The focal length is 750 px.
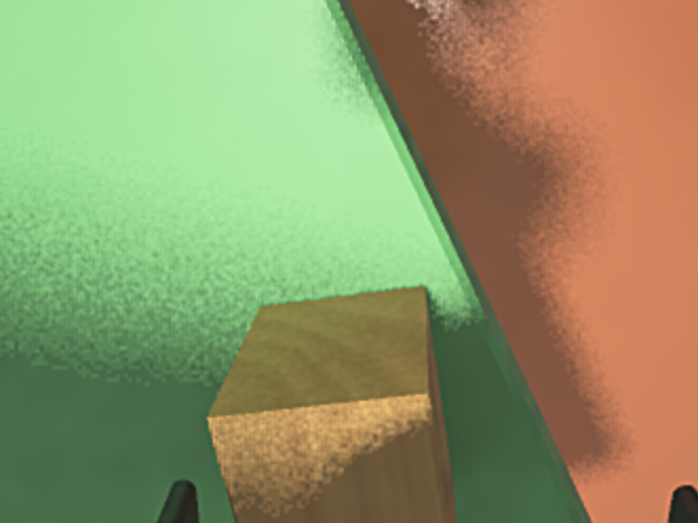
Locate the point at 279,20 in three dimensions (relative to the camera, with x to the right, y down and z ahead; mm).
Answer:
(-13, -46, 144)

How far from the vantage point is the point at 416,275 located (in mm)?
160

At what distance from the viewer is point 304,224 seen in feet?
0.518

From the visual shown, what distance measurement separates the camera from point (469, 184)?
817 mm

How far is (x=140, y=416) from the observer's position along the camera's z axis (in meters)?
0.178

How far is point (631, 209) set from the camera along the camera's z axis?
0.812 meters

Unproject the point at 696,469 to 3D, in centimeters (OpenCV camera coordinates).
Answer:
(42.9, 25.6, 91.7)

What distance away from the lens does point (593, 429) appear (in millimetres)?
909

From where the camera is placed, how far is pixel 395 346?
135 mm

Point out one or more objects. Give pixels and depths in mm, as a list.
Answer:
- block (342,473): 123 mm

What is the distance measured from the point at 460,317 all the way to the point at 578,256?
712mm

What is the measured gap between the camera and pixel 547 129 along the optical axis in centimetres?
79.0
